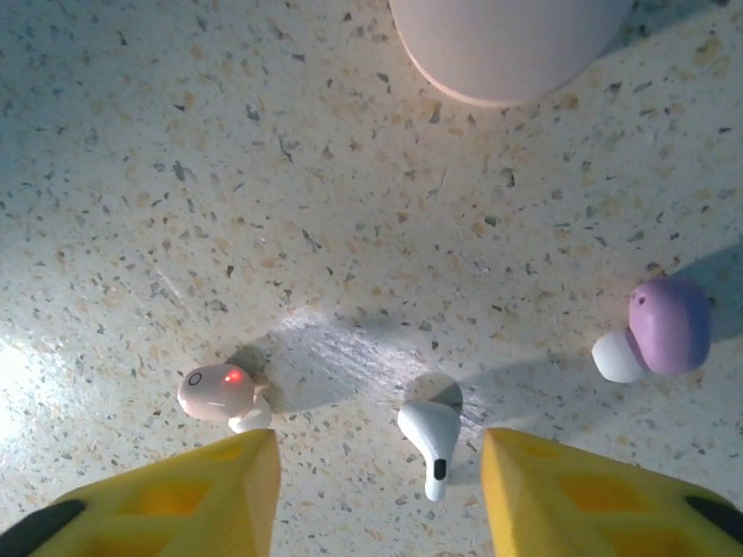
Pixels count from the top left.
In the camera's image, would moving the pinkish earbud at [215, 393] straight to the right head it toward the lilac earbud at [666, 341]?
yes

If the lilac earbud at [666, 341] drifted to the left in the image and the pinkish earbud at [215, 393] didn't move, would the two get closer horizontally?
yes

